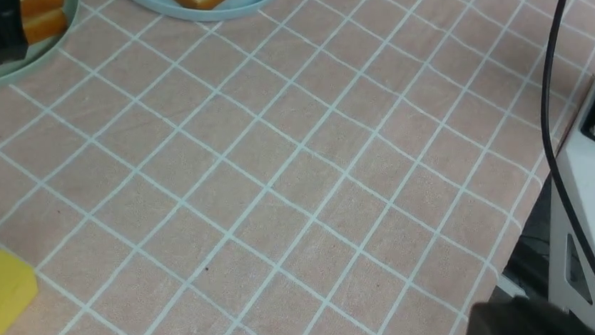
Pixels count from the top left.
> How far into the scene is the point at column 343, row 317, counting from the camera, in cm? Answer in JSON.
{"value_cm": 45.6}
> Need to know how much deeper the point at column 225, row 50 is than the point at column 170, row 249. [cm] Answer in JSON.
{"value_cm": 14.0}
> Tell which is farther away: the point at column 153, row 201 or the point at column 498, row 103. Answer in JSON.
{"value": "point at column 498, row 103"}
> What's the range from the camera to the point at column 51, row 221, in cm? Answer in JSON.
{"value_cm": 43.9}
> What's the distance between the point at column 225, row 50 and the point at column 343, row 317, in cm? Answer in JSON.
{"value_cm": 27.1}
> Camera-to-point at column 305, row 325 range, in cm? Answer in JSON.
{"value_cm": 44.4}
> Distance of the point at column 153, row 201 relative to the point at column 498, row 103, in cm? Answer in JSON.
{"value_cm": 35.5}
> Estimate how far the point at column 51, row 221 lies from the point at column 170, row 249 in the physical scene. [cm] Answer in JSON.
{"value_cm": 8.4}
